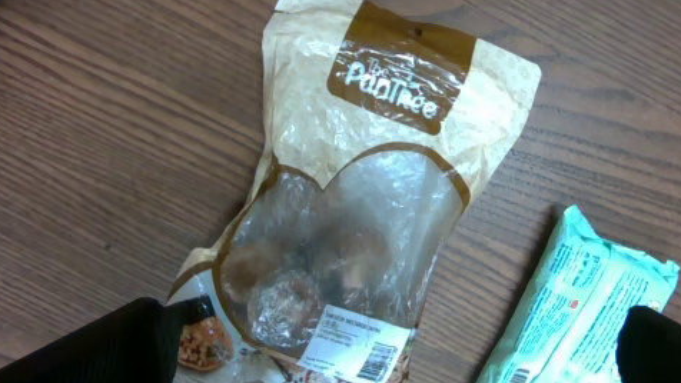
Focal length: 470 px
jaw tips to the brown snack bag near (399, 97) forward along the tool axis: 0.17 m
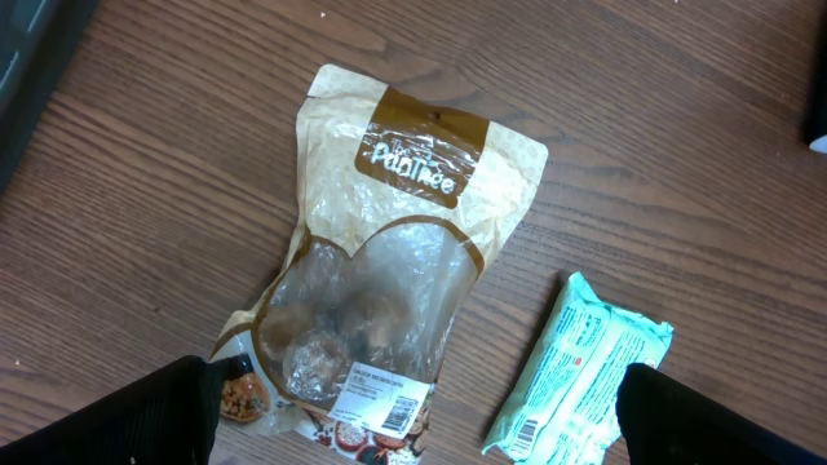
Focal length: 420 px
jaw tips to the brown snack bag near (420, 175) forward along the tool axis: 0.17 m
